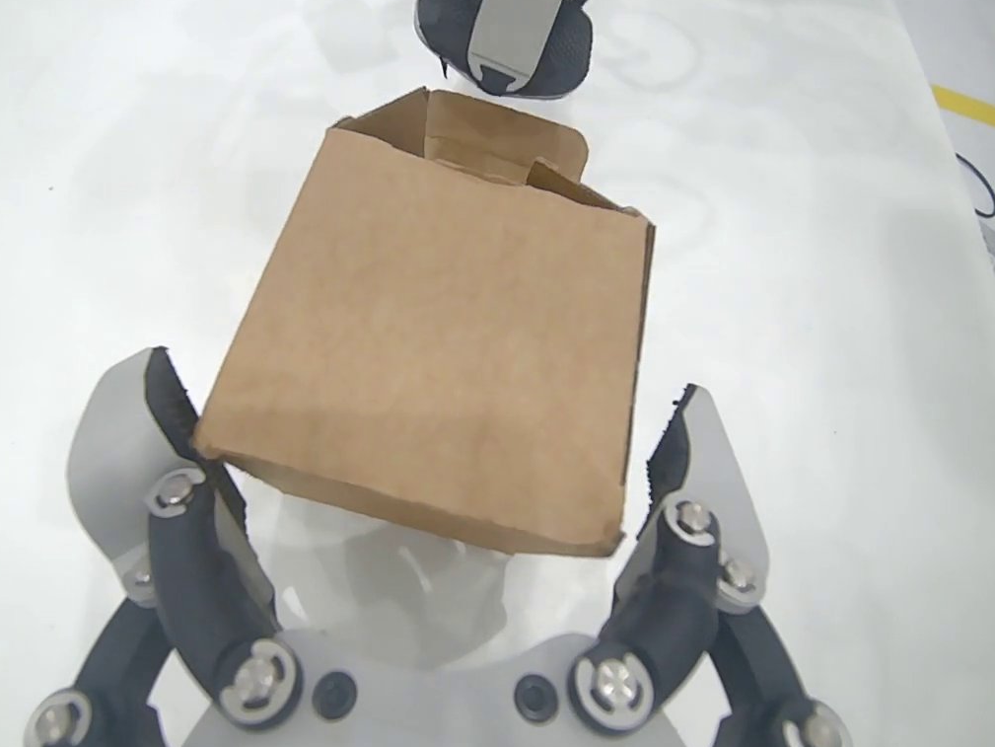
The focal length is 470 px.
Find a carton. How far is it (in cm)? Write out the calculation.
Pixel: (446, 300)
Endpoints: (268, 264), (637, 366)
Size in pixels = sqrt((637 - 268)**2 + (366 - 264)**2) = 383 px
Real size ~ 8.0 cm
Depth = focal length * real size / size in pixels = 470 * 8.0 / 383 = 9.8 cm
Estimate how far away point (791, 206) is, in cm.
23.2
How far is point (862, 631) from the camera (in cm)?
16.0
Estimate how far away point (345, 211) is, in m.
0.106
